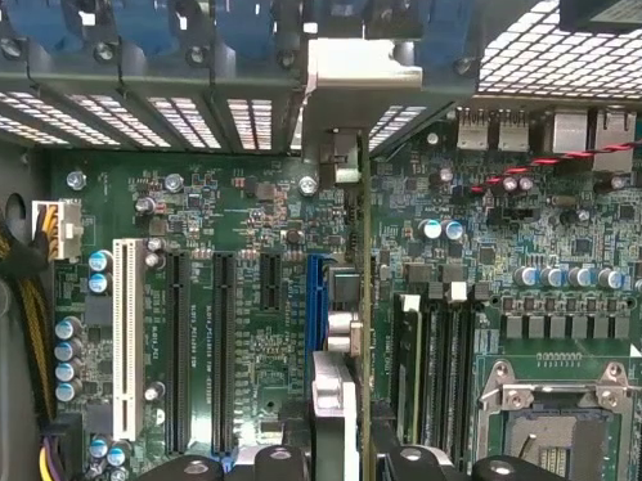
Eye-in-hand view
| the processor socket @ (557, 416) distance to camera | 23.7 centimeters |
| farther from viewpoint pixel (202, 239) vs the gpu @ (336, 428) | pixel (202, 239) |
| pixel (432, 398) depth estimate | 23.3 centimeters |
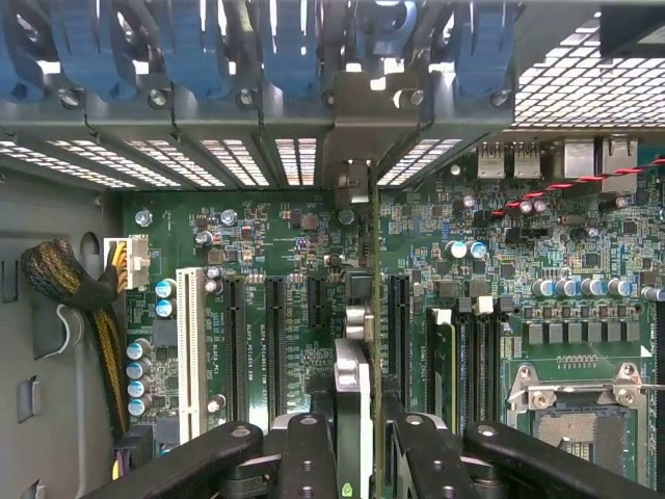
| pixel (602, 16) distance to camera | 8.1 centimeters |
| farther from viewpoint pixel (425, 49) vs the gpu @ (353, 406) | the gpu @ (353, 406) |
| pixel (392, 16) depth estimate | 8.4 centimeters |
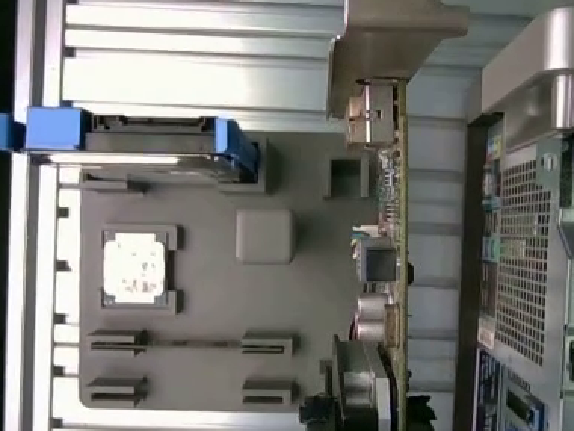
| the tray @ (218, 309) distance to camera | 44.7 centimeters |
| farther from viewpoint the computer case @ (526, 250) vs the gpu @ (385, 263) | the computer case |
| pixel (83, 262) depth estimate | 45.2 centimeters |
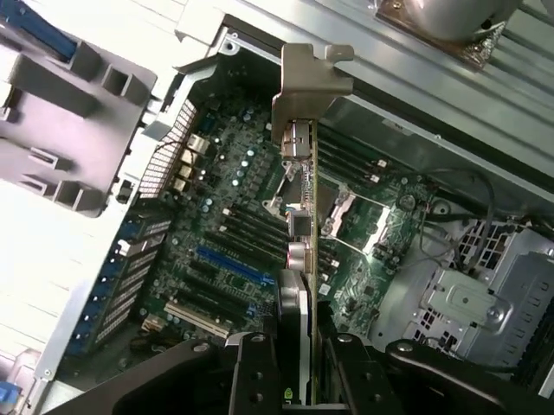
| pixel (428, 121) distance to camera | 28.3 centimeters |
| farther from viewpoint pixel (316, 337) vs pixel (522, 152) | pixel (522, 152) |
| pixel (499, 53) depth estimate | 45.8 centimeters |
